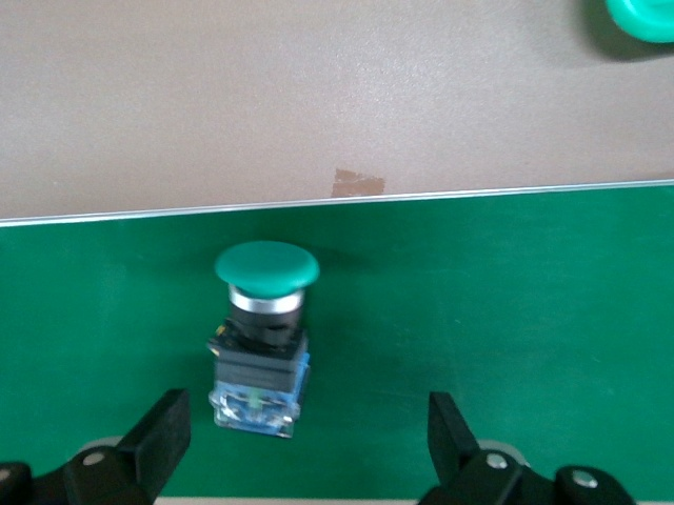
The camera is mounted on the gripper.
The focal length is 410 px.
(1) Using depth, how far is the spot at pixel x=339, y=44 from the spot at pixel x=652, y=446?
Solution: 250 mm
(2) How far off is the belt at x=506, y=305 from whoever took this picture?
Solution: 175 mm
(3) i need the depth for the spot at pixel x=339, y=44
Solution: 221 mm
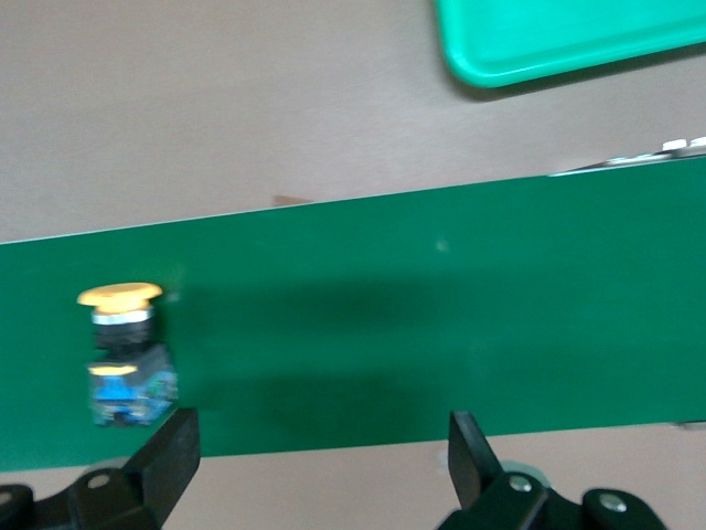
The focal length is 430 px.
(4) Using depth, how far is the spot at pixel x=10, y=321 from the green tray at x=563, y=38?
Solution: 404 mm
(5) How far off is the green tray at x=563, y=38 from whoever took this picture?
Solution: 285 mm
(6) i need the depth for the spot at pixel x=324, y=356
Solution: 254 mm
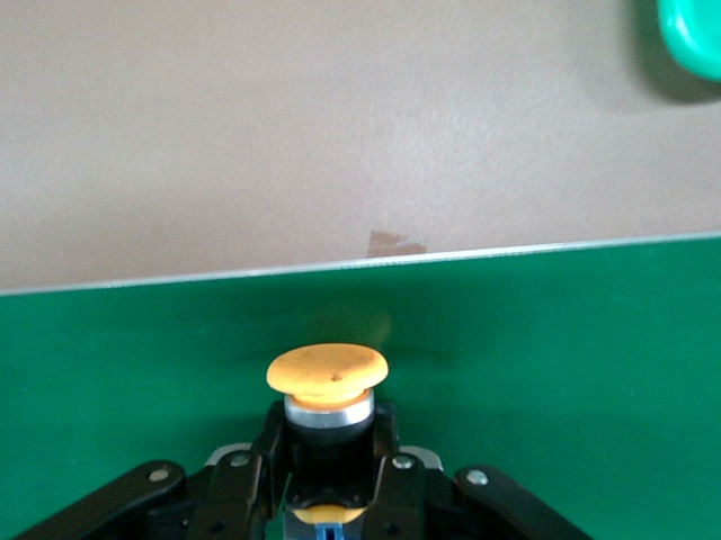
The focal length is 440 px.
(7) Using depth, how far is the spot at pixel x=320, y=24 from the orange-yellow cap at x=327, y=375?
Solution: 179 mm
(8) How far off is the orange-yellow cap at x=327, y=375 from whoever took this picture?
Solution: 133 mm
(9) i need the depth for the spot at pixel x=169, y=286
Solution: 163 mm
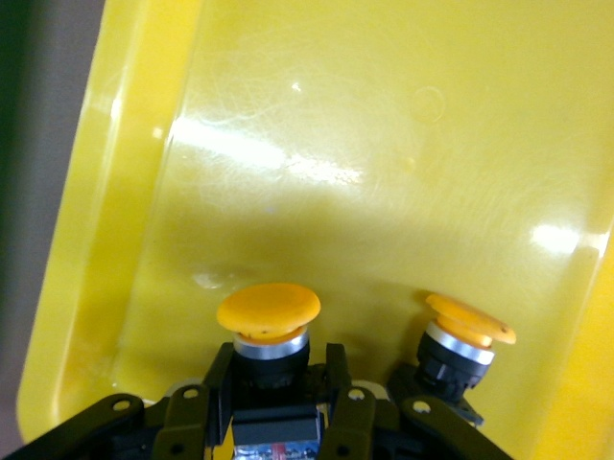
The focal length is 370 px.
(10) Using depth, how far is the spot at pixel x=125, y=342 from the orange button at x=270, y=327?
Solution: 83 mm
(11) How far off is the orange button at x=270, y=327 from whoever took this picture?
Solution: 131 mm
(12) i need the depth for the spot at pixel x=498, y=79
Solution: 171 mm
